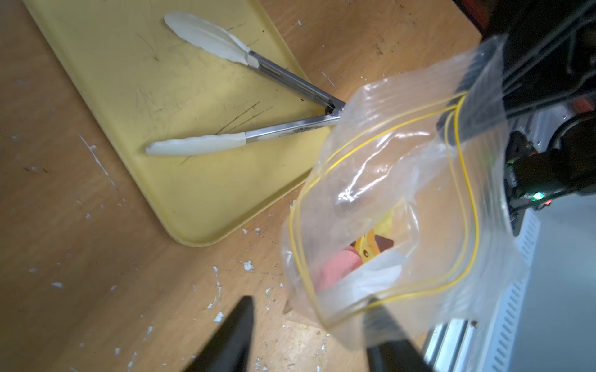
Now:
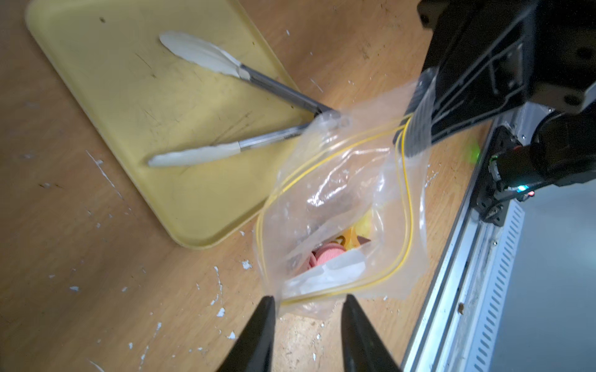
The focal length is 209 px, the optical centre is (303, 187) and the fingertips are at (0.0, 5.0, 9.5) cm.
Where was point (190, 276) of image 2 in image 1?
[186, 277]
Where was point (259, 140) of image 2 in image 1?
[267, 131]
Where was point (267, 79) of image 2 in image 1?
[277, 68]
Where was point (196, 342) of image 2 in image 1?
[190, 349]
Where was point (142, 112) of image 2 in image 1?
[141, 96]
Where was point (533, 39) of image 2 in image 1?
out of view
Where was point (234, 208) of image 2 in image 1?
[237, 204]
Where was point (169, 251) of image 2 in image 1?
[164, 248]
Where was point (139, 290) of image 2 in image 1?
[129, 289]
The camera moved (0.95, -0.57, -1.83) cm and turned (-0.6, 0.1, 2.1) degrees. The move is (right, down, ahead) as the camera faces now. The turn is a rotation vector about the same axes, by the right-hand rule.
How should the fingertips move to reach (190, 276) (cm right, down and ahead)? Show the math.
Same point in image 1: (186, 277)
Lens distortion: small
With the camera's turn undone = (186, 277) rotated by (0.6, -0.1, -2.1) degrees = (189, 279)
Disparity in y = 279 - 276 = 3 px, too small to triangulate
Estimated depth ≈ 21.7 cm
Right of the camera ≈ -11.8 cm
Down from the camera ≈ 8.7 cm
Offset = (right, down, depth) - fingertips = (-11.8, 8.7, 21.7) - (0.0, 5.0, 9.5) = (-11.8, 3.7, 12.2) cm
Between the fingers? no
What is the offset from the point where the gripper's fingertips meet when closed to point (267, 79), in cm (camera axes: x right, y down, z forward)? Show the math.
Same point in image 1: (277, 68)
Lens distortion: small
With the camera's turn undone = (277, 68) rotated by (0.6, -0.1, -2.1) degrees = (272, 66)
Disparity in y = 66 - 79 = -13 px
Pixels from centre = 66 - 187 = -121 px
Depth = (focal length × move down - pixels from centre × move ahead) / disparity = (209 × (-0.57) - (-121) × (-1.83)) / (-13) = (-119.13 - 221.43) / (-13) = -340.56 / (-13) = 26.2 cm
Right of the camera ≈ -4.5 cm
Down from the camera ≈ -12.7 cm
Offset = (right, down, depth) - fingertips = (-4.5, -12.7, 26.2) - (0.0, 5.0, 9.5) = (-4.5, -17.7, 16.7) cm
Between the fingers? no
